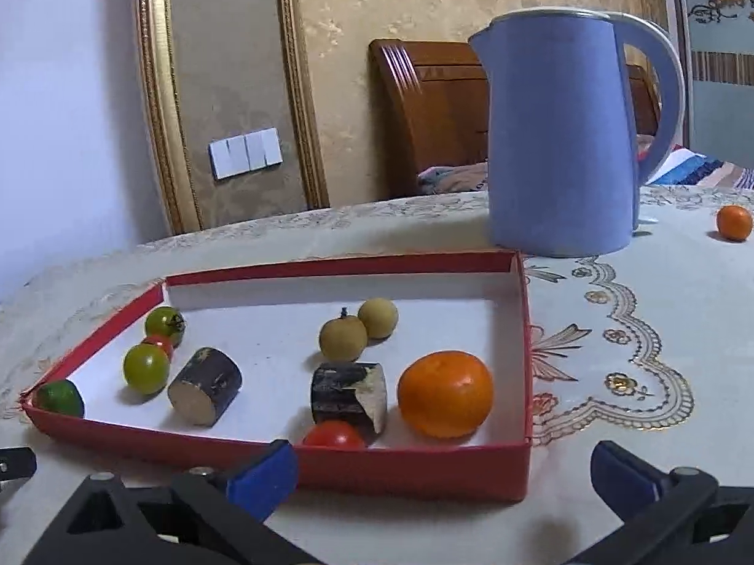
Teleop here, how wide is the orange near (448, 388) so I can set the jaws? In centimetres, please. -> 4.3cm.
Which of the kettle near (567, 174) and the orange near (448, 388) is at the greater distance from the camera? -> The kettle.
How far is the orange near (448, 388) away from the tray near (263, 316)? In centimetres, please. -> 21.1cm.
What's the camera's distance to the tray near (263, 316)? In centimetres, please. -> 34.6cm.
